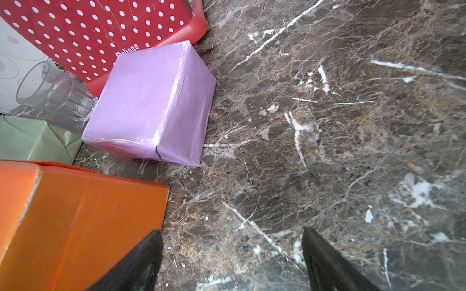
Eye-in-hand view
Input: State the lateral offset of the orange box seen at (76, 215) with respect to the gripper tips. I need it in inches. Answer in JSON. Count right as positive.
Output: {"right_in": -4.9}
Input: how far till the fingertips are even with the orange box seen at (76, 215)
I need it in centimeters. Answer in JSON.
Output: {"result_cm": 2.9}
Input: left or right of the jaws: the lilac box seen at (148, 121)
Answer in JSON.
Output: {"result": "left"}
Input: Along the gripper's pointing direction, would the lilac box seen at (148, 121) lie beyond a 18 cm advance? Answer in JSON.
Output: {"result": false}
